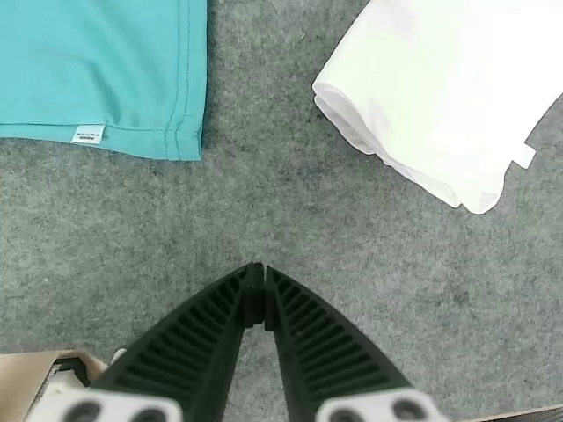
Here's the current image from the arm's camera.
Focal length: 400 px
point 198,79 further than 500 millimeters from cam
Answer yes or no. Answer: no
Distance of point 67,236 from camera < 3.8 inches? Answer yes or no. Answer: no
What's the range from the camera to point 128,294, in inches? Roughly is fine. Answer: Maybe 10 inches.
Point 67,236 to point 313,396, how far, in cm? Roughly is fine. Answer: I'd say 21 centimeters.
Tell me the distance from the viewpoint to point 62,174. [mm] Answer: Roughly 235 millimeters.
